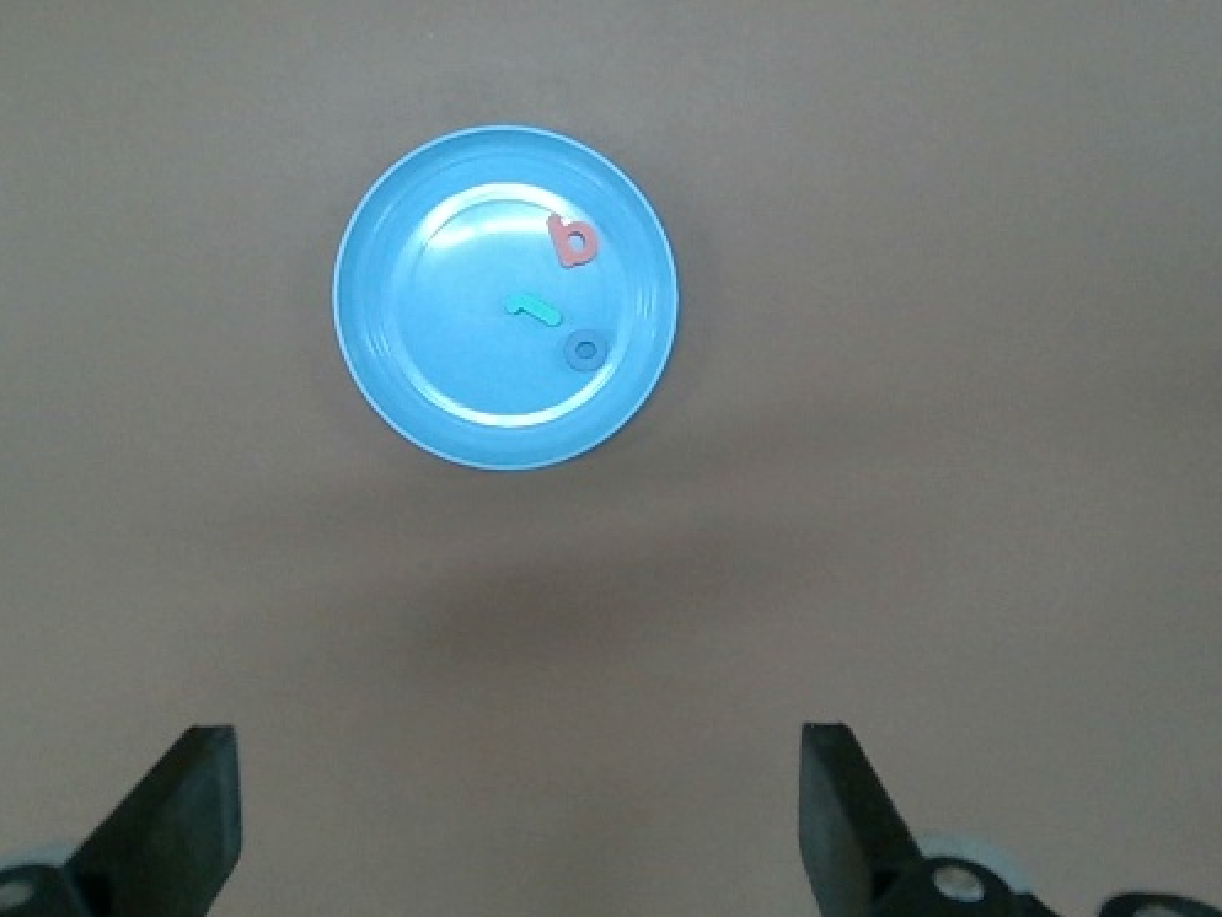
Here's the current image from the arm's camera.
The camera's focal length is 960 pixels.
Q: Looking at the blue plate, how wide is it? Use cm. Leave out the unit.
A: 19.7
